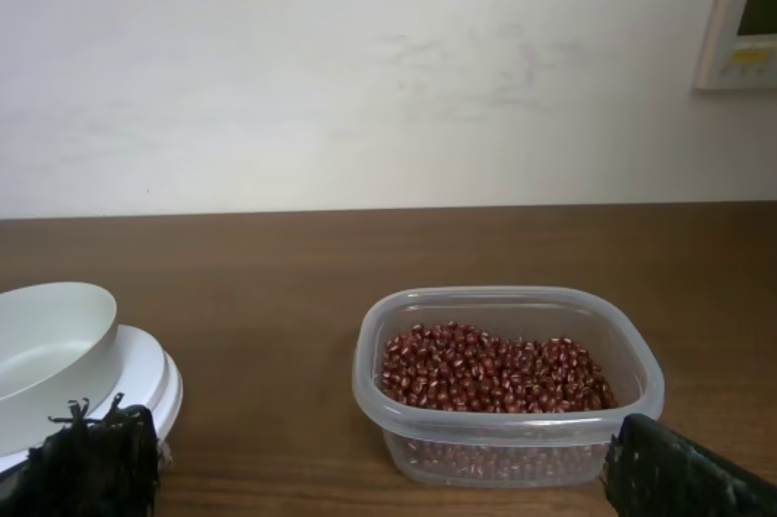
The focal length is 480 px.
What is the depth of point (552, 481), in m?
0.260
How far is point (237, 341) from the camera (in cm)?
39.9
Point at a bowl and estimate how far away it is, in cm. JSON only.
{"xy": [476, 450], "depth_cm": 24.0}
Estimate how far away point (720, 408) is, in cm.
31.2
